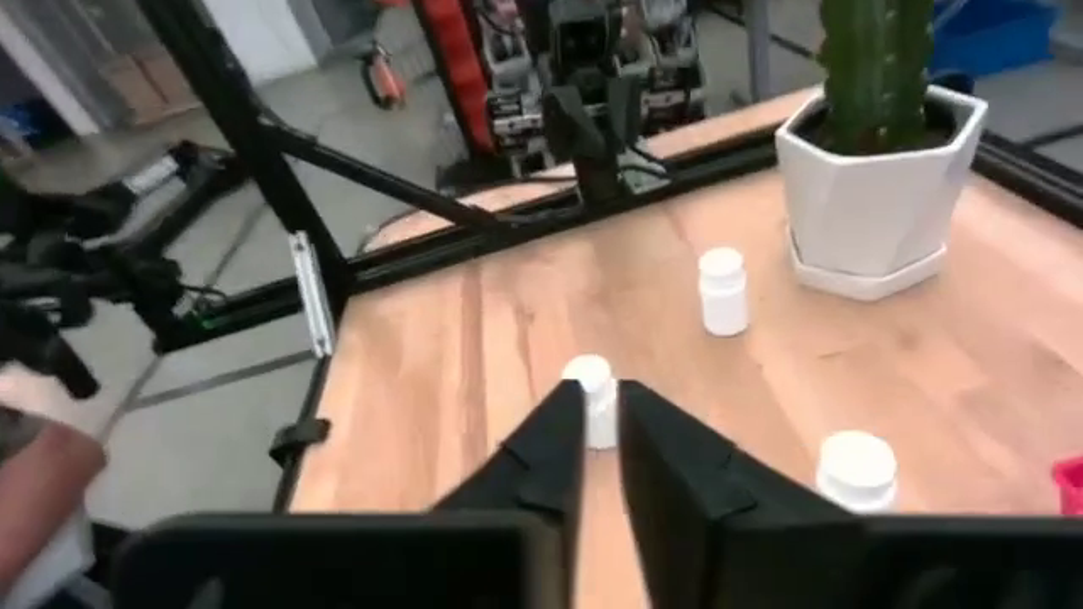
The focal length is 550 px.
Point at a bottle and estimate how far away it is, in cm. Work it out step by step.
Location: (723, 279)
Endpoints: (720, 247), (725, 335)
Size in the image = sqrt((725 - 720)^2 + (335 - 247)^2) = 88 px
Physical size ≈ 7.8 cm
Depth = focal length * physical size / size in the image = 550 * 7.8 / 88 = 48.8 cm
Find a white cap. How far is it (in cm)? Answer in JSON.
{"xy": [858, 467], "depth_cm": 29.2}
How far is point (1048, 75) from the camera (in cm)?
212.1
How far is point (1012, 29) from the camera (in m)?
2.159
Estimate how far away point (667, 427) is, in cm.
8.1
